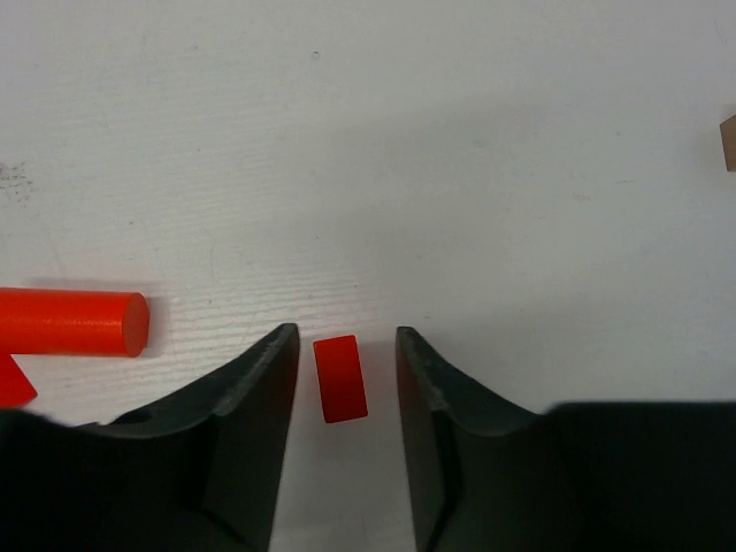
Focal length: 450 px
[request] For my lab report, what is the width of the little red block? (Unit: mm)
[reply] 17
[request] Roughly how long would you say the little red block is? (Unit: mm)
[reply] 32
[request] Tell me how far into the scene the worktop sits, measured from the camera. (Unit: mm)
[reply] 201
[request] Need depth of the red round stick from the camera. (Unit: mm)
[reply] 153
